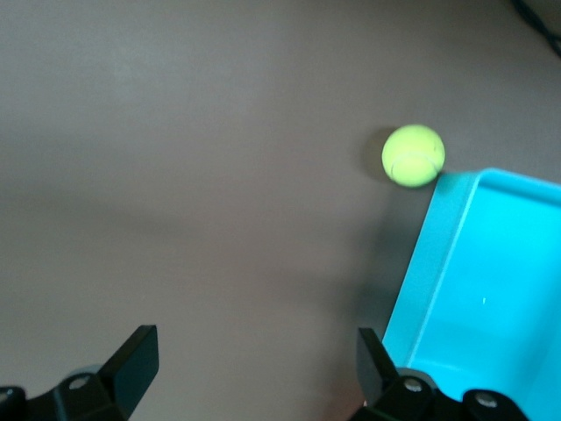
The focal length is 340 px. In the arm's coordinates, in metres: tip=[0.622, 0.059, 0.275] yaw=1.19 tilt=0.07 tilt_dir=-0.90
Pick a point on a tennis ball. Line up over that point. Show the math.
Tennis ball: pixel (412, 155)
Where the gripper would land: (279, 220)
Offset right in the image ≈ 0.143 m
Offset up in the image ≈ 0.082 m
Image right, in the arm's axes = (cos(yaw), sin(yaw)) = (cos(1.19), sin(1.19)) = (0.372, 0.928)
Image up, in the arm's axes = (-sin(yaw), cos(yaw)) = (-0.928, 0.372)
Move = offset right * image right + offset up * image up = 0.143 * (0.372, 0.928) + 0.082 * (-0.928, 0.372) = (-0.023, 0.163) m
Target = tip + move = (0.622, 0.059) + (-0.023, 0.163) = (0.599, 0.222) m
Distance to move = sqrt((-0.023)^2 + 0.163^2) = 0.165 m
Already lined up (within 0.02 m)? 0.165 >= 0.02, so no
